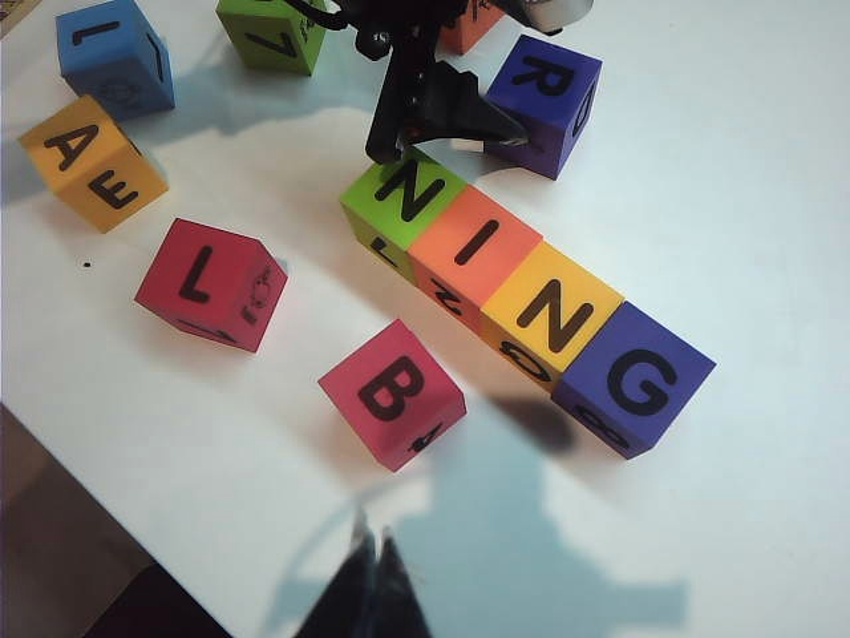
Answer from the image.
Given the gripper's current pointing direction, how far ahead of the fingertips is the blue block at (113, 59) (mm)? Reply in plain English. Still 333 mm.
Given the gripper's current pointing direction, how far ahead of the fingertips is the orange block at (465, 255) (mm)? Reply in plain English. Still 216 mm.
Given the gripper's current pointing direction, how far ahead of the fingertips is the purple block at (635, 375) (mm)? Reply in plain English. Still 165 mm.
Given the gripper's current pointing direction, how far ahead of the fingertips is the green block at (270, 33) (mm)? Reply in plain English. Still 360 mm.
